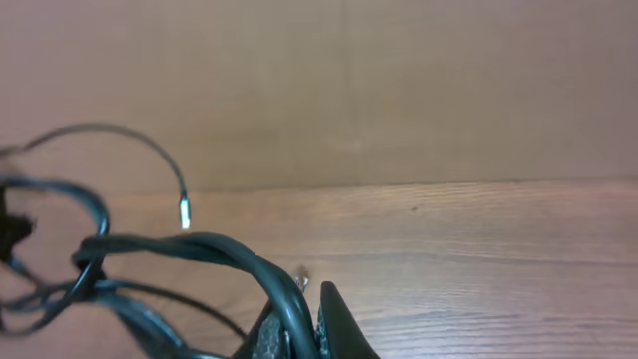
Input: distance camera the surface at (x=83, y=115)
(in cm)
Output: Roughly 63 centimetres.
Input: distance camera the surface at (x=457, y=215)
(in cm)
Output: Roughly 59 centimetres.
Input: distance camera the surface at (x=387, y=77)
(in cm)
Output: Roughly 50 centimetres.
Input: distance camera the surface at (x=126, y=186)
(in cm)
Output: Roughly 79 centimetres.
Input: distance camera the surface at (x=295, y=179)
(in cm)
Output: Roughly 70 centimetres.
Input: distance camera the surface at (x=337, y=148)
(in cm)
Output: Roughly 62 centimetres.
